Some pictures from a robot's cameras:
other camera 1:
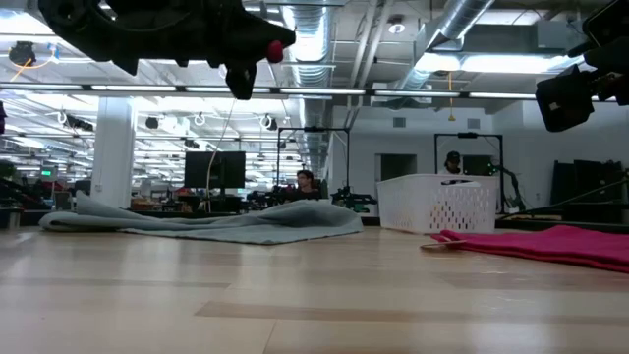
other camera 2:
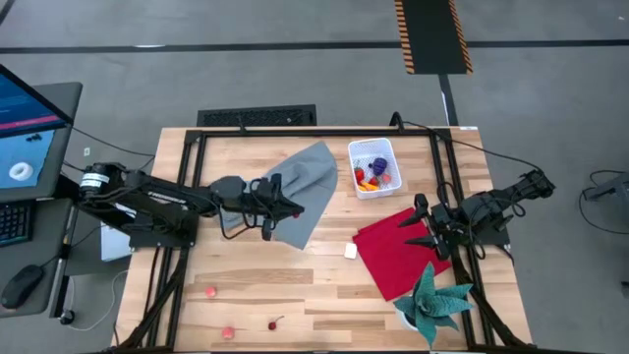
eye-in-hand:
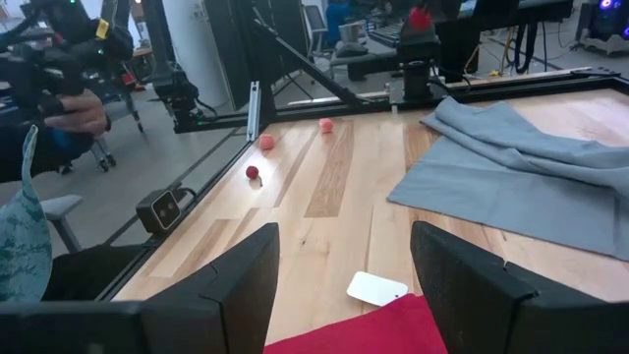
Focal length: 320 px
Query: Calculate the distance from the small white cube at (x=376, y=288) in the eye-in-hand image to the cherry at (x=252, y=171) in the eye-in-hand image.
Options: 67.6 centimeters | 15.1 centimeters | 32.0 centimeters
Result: 32.0 centimeters
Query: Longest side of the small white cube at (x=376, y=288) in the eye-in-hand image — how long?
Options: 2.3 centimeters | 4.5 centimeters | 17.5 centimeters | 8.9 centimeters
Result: 4.5 centimeters
